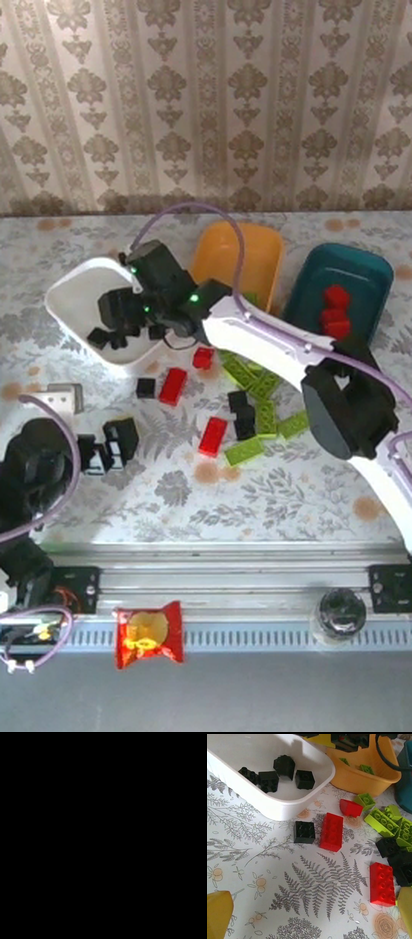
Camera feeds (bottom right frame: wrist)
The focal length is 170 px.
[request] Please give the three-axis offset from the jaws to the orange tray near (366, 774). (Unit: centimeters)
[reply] 10.0 centimetres right, 4.0 centimetres up, 26.6 centimetres forward
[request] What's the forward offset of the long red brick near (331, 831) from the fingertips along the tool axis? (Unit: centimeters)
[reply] about 18.6 centimetres
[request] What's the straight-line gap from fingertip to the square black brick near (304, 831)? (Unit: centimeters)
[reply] about 17.6 centimetres
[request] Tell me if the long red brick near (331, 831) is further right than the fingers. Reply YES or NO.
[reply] YES
